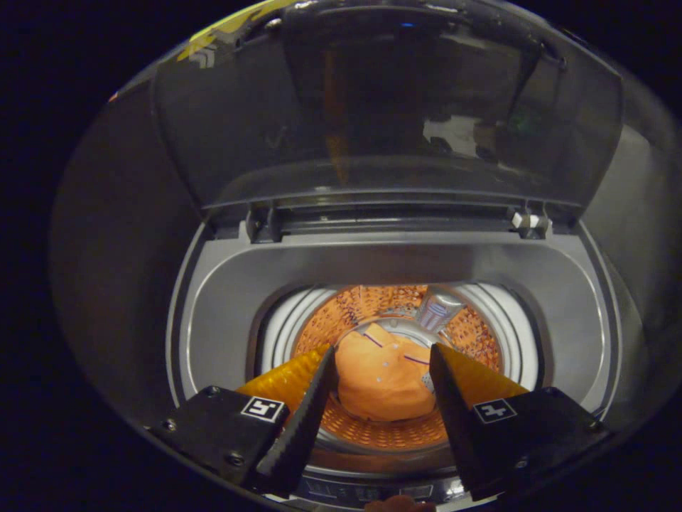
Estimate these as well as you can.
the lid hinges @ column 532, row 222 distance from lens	14 centimeters
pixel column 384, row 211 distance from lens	18 centimeters
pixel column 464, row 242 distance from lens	14 centimeters
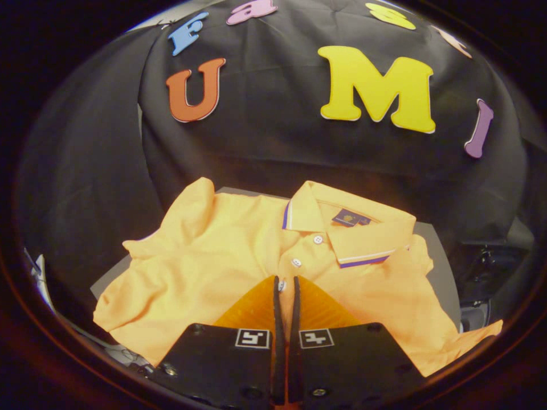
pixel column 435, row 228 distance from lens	55 centimeters
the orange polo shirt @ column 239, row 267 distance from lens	16 centimeters
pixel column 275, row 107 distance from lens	49 centimeters
